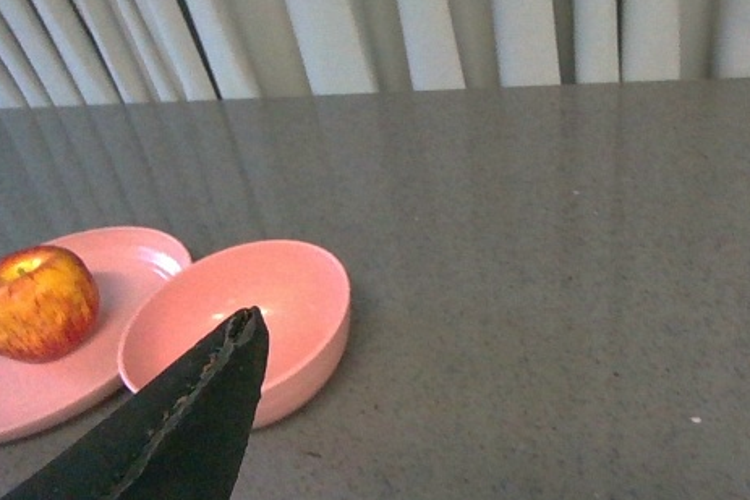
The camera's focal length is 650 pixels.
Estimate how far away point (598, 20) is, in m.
0.664
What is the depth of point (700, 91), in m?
0.660
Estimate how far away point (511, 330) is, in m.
0.419
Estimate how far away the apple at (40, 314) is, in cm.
41.8
